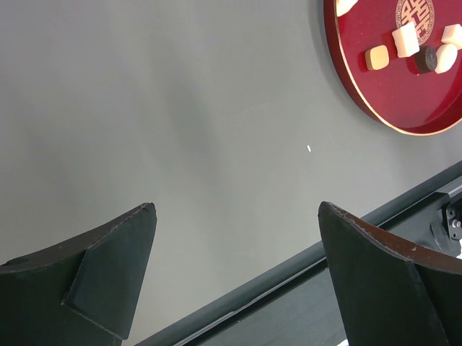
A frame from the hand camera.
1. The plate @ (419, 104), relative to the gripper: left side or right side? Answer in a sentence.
Horizontally, the plate is offset from the gripper to the right.
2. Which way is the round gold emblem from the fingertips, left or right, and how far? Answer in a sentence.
In the left-right direction, the round gold emblem is displaced from the claw by 23.5 centimeters right.
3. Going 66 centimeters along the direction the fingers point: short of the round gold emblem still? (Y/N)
N.
